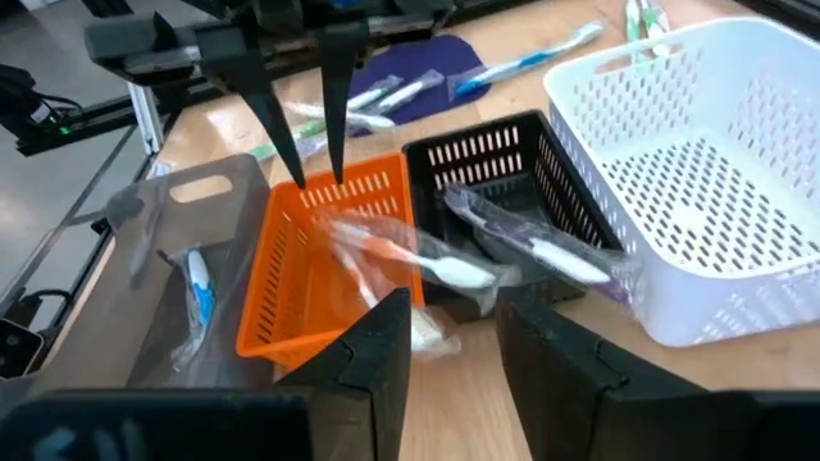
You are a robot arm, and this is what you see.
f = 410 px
how far left right up down to get on the blue toothbrush near (x=514, y=68)
A rough figure will do.
Answer: 102 millimetres to the right, 65 millimetres up
Could you work out how far sideways the hand needs to shift to line up with the black tray near (x=502, y=155)? A rough figure will do.
Answer: 63 millimetres to the right
If the end effector travels 700 millimetres straight along where it's pointed, does it stop short of the blue toothbrush near (x=514, y=68)?
Answer: no
